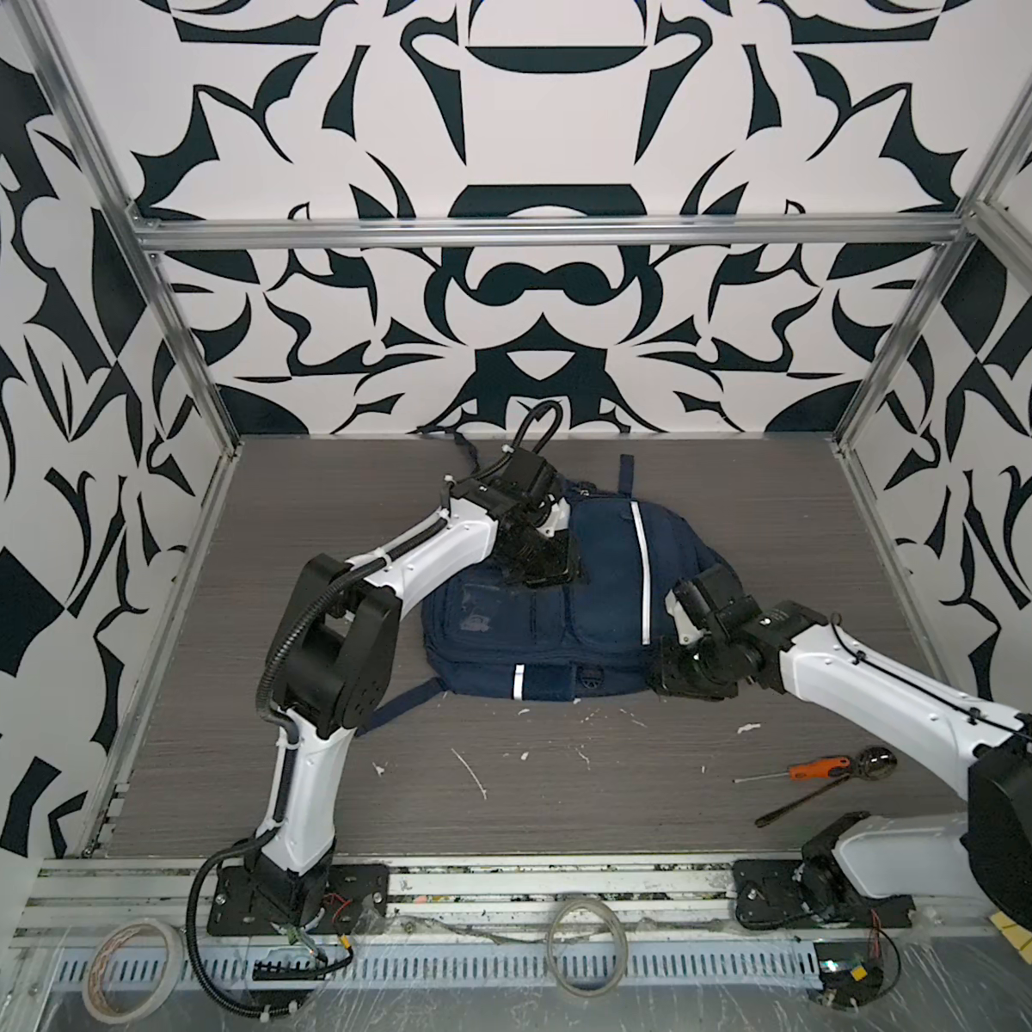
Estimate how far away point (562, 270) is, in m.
1.03
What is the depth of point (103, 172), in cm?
87.6
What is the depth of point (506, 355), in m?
1.16
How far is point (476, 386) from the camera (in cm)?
119.7
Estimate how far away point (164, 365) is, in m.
1.08
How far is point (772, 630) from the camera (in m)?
0.62
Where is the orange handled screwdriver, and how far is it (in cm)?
(810, 770), 84.4 cm
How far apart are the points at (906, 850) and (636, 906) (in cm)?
32.2
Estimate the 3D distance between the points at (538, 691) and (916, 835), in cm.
44.8
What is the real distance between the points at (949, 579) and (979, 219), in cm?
51.6
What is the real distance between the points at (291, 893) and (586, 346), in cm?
90.5
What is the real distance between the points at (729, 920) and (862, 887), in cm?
17.6
